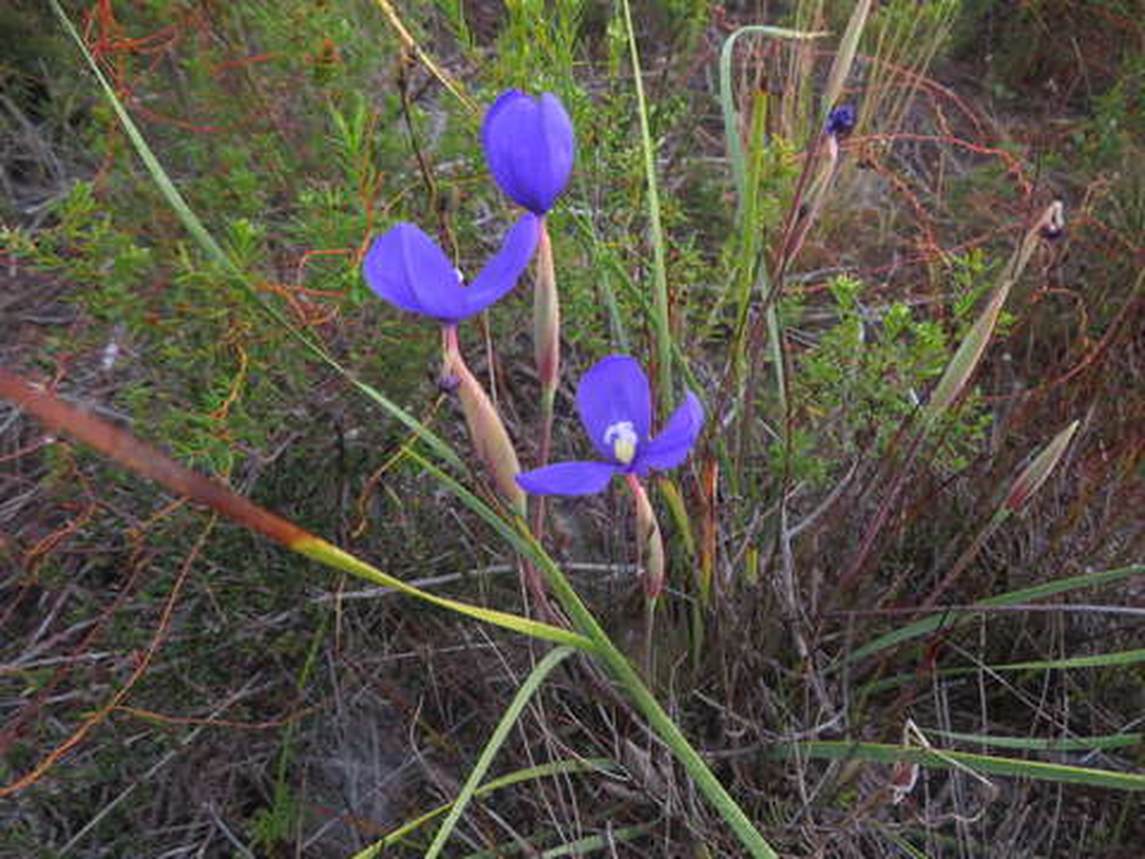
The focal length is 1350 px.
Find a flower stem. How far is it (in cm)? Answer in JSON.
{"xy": [545, 354], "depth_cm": 33.3}
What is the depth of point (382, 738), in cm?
47.4
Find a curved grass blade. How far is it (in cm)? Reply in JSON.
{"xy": [731, 99], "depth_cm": 39.6}
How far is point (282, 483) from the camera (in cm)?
46.2
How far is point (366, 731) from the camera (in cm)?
47.5
